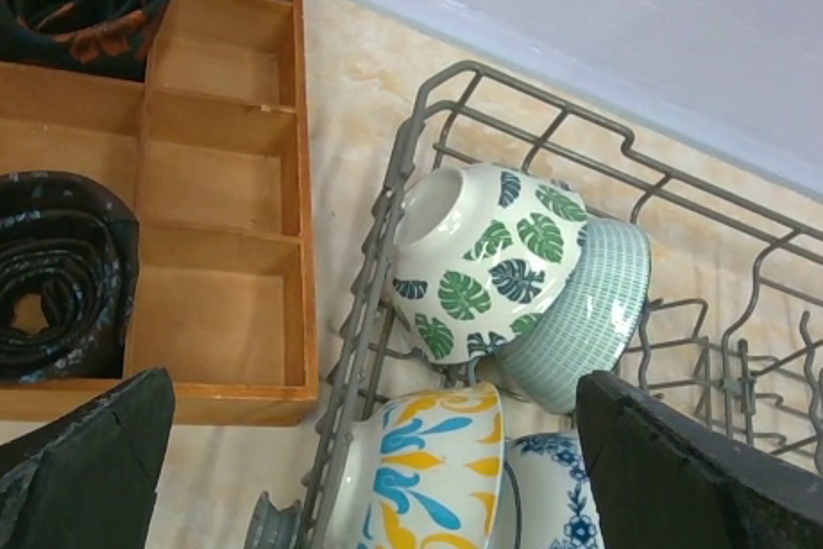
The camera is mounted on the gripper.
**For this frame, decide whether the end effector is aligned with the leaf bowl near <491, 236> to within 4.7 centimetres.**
No.

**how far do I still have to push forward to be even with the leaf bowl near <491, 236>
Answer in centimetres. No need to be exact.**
15 centimetres.

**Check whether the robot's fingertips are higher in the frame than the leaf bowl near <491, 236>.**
No.

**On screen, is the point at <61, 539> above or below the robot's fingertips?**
Below.

